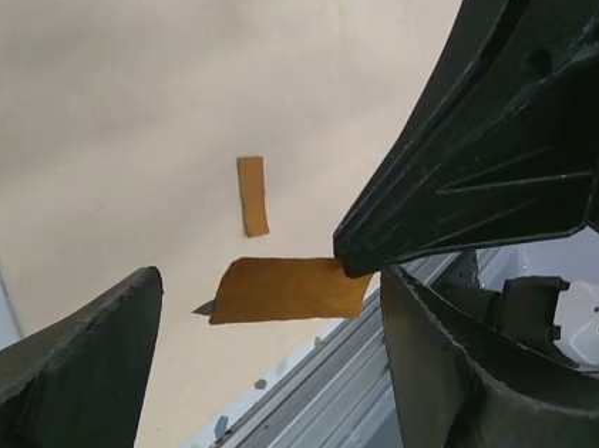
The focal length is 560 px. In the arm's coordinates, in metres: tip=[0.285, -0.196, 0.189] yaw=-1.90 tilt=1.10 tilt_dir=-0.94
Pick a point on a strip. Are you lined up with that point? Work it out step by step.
Strip: at (262, 289)
Where the gripper would land if lowered vertically: (227, 263)
Offset right in the image ≈ 0.009 m
Offset up in the image ≈ -0.008 m
Image right, in the arm's axes = (cos(yaw), sin(yaw)) = (cos(-1.90), sin(-1.90)) = (-0.323, -0.946)
Image up, in the arm's axes = (-sin(yaw), cos(yaw)) = (0.946, -0.323)
Move = offset right · image right + offset up · image up = 0.009 · (-0.323, -0.946) + (-0.008) · (0.946, -0.323) = (-0.010, -0.006) m
Target = tip + move = (0.285, -0.196) + (-0.010, -0.006) = (0.275, -0.202) m
Length of the move = √((-0.010)² + (-0.006)²) = 0.012 m
Lined up (within 0.02 m)? 0.012 < 0.02, so yes
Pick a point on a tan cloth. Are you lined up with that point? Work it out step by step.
Tan cloth: at (145, 10)
Where the gripper would land if lowered vertically: (227, 263)
Offset right in the image ≈ 0.079 m, after correcting for the viewing angle (in raw pixels, the point is left of the landing spot)
Offset up in the image ≈ 0.119 m
Image right, in the arm's axes = (cos(yaw), sin(yaw)) = (cos(-1.90), sin(-1.90)) = (-0.323, -0.946)
Image up, in the arm's axes = (-sin(yaw), cos(yaw)) = (0.946, -0.323)
Move = offset right · image right + offset up · image up = 0.079 · (-0.323, -0.946) + 0.119 · (0.946, -0.323) = (0.087, -0.113) m
Target = tip + move = (0.285, -0.196) + (0.087, -0.113) = (0.372, -0.309) m
Length of the move = √(0.087² + (-0.113)²) = 0.143 m
Lined up (within 0.02 m)? 0.143 ≥ 0.02, so no
